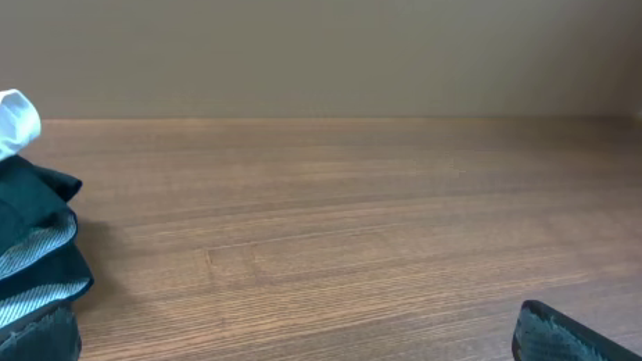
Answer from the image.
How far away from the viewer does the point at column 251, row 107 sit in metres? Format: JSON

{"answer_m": 0.626}

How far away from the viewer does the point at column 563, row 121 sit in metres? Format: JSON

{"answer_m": 0.849}

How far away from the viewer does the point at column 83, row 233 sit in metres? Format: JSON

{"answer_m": 0.371}

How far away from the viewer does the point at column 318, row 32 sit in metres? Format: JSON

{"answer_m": 0.601}

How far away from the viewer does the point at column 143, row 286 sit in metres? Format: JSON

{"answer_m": 0.333}

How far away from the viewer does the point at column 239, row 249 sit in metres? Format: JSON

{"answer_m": 0.388}

